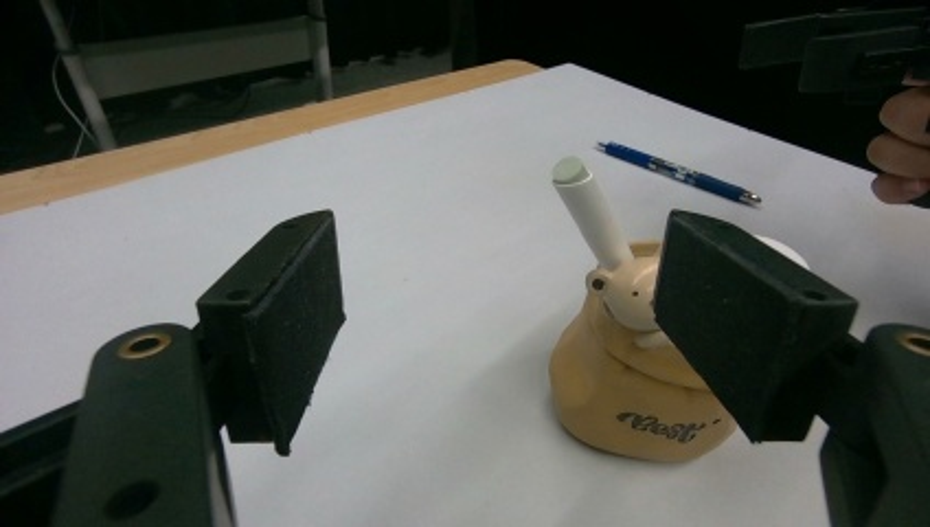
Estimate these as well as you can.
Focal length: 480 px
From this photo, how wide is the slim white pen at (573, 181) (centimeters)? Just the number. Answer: 1.2
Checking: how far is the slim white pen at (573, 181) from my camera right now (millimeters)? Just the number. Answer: 153
